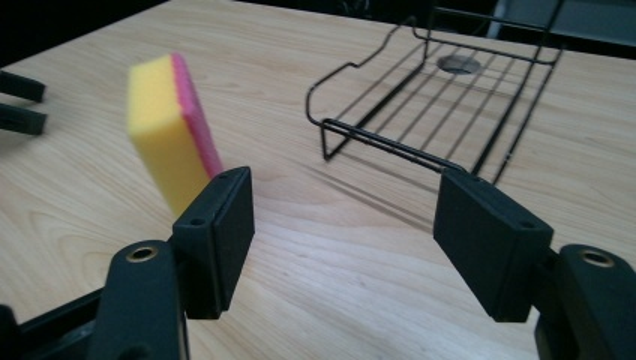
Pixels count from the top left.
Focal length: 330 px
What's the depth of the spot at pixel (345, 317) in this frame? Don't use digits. One hundred eighty-one millimetres.
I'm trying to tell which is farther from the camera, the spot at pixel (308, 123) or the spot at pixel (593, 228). The spot at pixel (308, 123).
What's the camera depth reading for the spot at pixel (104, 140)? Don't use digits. Three hundred seventeen millimetres.
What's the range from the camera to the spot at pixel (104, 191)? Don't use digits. Two hundred sixty-six millimetres.
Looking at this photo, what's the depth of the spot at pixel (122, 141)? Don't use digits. Three hundred thirteen millimetres.
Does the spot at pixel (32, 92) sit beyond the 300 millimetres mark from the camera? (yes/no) Yes.
